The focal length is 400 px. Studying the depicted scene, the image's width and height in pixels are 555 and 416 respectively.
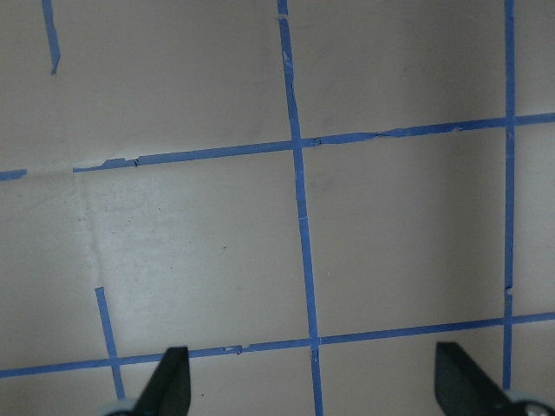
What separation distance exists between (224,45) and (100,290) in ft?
1.036

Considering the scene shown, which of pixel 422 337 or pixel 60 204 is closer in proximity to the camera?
pixel 60 204

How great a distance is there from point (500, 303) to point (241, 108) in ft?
1.270

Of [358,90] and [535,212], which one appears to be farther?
[535,212]

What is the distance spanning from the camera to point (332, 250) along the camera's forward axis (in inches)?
18.52

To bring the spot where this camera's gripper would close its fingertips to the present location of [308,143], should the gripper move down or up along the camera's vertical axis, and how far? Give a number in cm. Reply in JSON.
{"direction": "up", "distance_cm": 12.9}

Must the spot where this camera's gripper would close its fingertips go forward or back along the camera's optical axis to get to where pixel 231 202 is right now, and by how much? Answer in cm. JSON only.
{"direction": "forward", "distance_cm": 29.8}

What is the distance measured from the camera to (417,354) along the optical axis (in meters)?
0.498

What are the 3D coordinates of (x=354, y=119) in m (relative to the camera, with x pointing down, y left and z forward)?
(-0.095, -0.079, 0.441)

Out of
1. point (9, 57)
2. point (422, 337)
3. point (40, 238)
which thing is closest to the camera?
point (9, 57)

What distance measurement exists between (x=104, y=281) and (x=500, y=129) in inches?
19.15

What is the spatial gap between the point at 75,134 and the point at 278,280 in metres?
0.280

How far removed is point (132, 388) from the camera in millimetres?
500

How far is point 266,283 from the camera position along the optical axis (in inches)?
18.77

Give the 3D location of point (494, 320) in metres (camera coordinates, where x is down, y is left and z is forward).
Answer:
(0.141, -0.261, 0.491)

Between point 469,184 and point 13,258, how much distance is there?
0.534 meters

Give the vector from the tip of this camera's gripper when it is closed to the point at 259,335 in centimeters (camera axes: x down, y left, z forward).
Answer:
(9.9, 3.9, 33.0)

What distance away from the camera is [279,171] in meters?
0.451

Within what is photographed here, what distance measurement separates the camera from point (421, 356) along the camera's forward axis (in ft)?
1.637

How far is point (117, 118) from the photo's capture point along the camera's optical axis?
1.433 ft

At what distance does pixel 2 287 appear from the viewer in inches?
18.56

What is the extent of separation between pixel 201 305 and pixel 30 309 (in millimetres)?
204

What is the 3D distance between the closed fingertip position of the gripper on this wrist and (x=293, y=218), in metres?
0.306

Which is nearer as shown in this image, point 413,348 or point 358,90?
point 358,90

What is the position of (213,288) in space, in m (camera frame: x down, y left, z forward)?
(0.099, 0.082, 0.477)

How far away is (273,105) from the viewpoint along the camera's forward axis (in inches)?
17.21

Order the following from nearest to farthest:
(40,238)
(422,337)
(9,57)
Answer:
(9,57) < (40,238) < (422,337)
